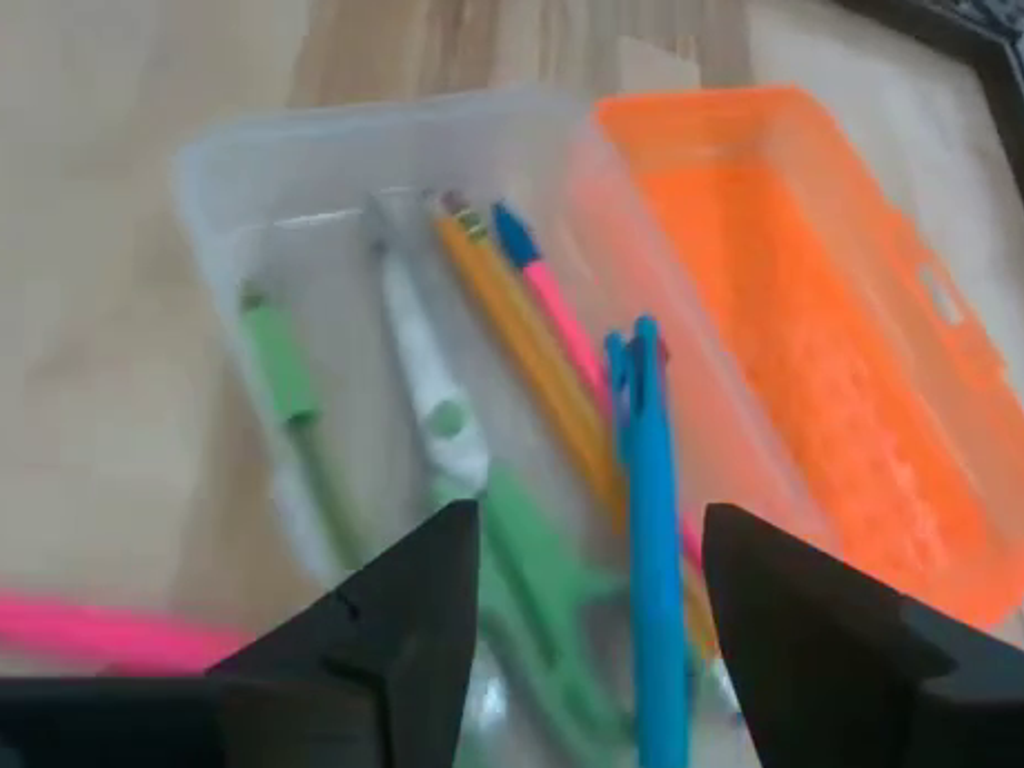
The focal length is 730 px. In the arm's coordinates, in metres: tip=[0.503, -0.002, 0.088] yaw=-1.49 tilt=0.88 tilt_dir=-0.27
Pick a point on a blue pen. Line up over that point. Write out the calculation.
Blue pen: at (646, 535)
Spot straight below the gripper: (418, 626)
Gap right in the picture ≈ 0.055 m
Gap up in the picture ≈ 0.024 m
Picture right, in the arm's axes = (cos(yaw), sin(yaw)) = (cos(-1.49), sin(-1.49)) = (0.081, -0.997)
Picture up, in the arm's axes = (-sin(yaw), cos(yaw)) = (0.997, 0.081)
Move = gap right × picture right + gap up × picture up = 0.055 × (0.081, -0.997) + 0.024 × (0.997, 0.081) = (0.028, -0.053) m
Target = tip + move = (0.503, -0.002) + (0.028, -0.053) = (0.531, -0.055) m
Length of the move = √(0.028² + (-0.053)²) = 0.060 m
Lined up already (within 0.02 m)? 0.060 ≥ 0.02, so no
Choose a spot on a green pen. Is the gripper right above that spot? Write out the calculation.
Green pen: at (286, 366)
Spot straight below the gripper: (418, 626)
Gap right in the picture ≈ -0.044 m
Gap up in the picture ≈ 0.063 m
Picture right, in the arm's axes = (cos(yaw), sin(yaw)) = (cos(-1.49), sin(-1.49)) = (0.081, -0.997)
Picture up, in the arm's axes = (-sin(yaw), cos(yaw)) = (0.997, 0.081)
Move = gap right × picture right + gap up × picture up = -0.044 × (0.081, -0.997) + 0.063 × (0.997, 0.081) = (0.059, 0.049) m
Target = tip + move = (0.503, -0.002) + (0.059, 0.049) = (0.562, 0.047) m
Length of the move = √(0.059² + 0.049²) = 0.077 m
Lined up (within 0.02 m)? 0.077 ≥ 0.02, so no
